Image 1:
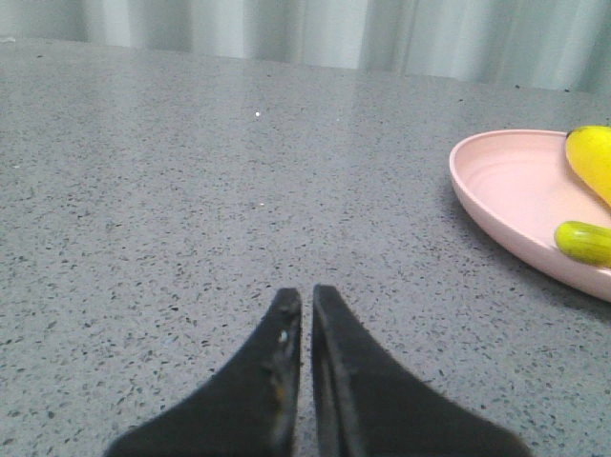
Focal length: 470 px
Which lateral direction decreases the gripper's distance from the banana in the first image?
right
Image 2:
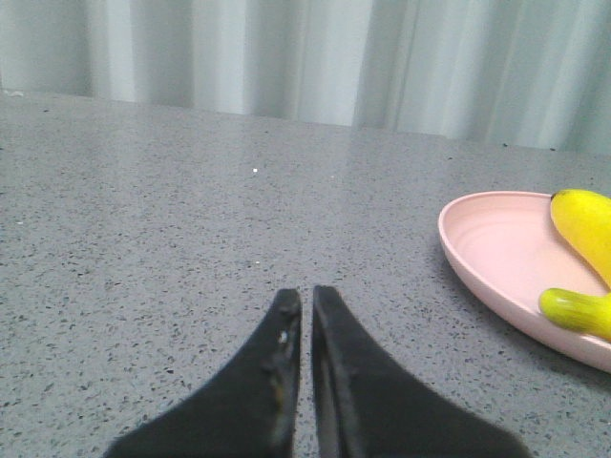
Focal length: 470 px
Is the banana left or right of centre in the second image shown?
right
